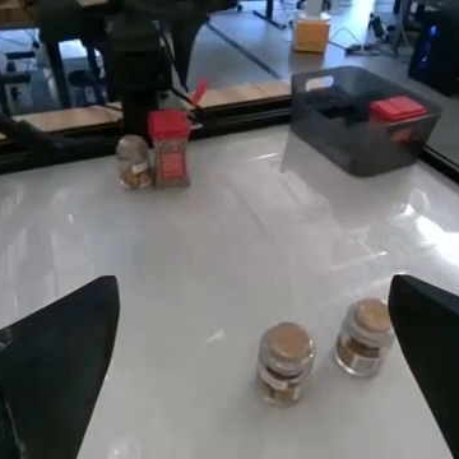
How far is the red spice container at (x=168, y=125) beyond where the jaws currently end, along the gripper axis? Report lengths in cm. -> 41.6 centimetres
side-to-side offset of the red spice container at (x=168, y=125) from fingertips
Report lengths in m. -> 0.081 metres left
